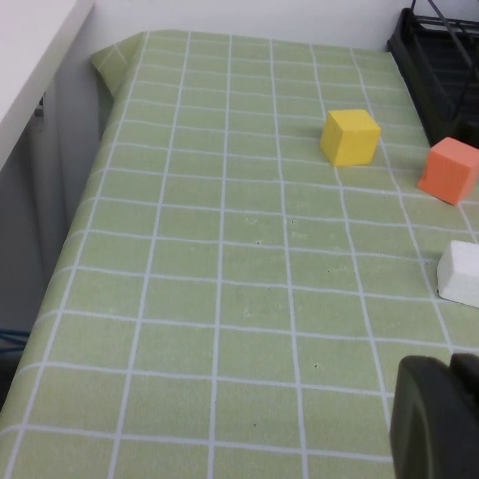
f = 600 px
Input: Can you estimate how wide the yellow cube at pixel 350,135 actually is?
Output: ~5.2 centimeters
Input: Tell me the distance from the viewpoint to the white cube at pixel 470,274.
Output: ~39.9 centimeters
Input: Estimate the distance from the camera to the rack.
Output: ~61.3 centimeters
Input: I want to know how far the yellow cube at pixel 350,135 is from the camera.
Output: ~52.5 centimeters
